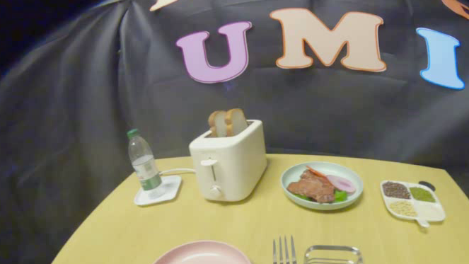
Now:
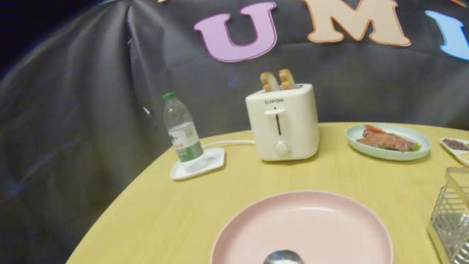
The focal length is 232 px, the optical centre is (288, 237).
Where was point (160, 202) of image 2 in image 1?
[123, 225]
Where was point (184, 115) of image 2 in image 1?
[145, 150]
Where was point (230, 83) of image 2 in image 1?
[203, 103]
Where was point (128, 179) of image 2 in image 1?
[108, 186]
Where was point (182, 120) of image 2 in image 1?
[143, 154]
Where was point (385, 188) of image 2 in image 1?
[290, 238]
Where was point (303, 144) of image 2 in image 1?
[235, 190]
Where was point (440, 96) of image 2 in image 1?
[405, 130]
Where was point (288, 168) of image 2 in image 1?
[223, 208]
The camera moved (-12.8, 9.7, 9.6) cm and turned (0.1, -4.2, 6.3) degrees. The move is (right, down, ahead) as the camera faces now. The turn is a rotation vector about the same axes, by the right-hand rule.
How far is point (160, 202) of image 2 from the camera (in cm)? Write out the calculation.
Same point in image 1: (123, 225)
Lens distortion: too large to triangulate
Depth ≈ 43.1 cm
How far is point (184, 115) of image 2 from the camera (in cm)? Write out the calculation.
Same point in image 1: (145, 150)
Lens distortion: too large to triangulate
Depth ≈ 40.9 cm
